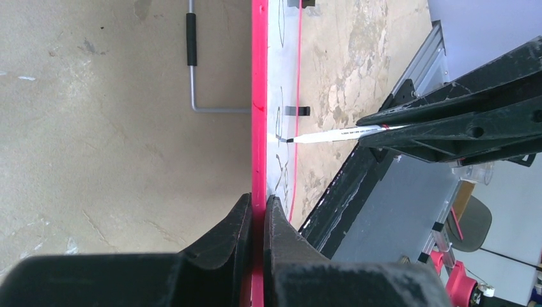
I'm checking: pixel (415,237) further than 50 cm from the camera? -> Yes
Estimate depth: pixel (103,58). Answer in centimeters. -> 24.6
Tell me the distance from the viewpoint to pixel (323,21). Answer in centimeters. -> 42.1
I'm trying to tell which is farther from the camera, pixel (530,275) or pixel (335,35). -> pixel (530,275)
